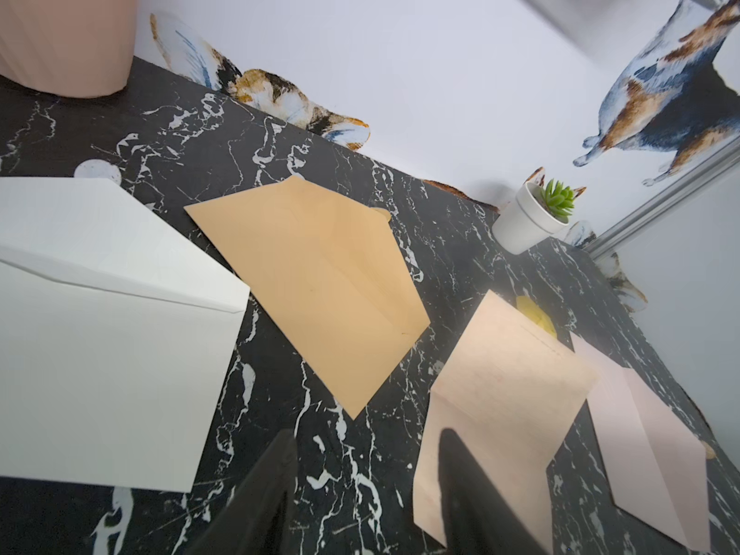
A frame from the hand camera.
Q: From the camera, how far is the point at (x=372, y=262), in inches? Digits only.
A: 12.4
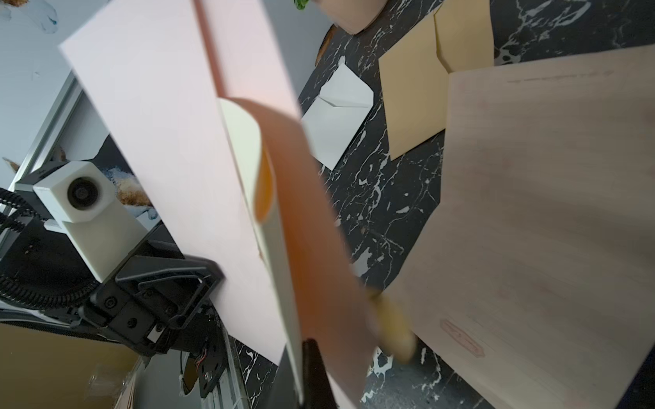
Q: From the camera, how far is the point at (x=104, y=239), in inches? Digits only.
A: 6.8
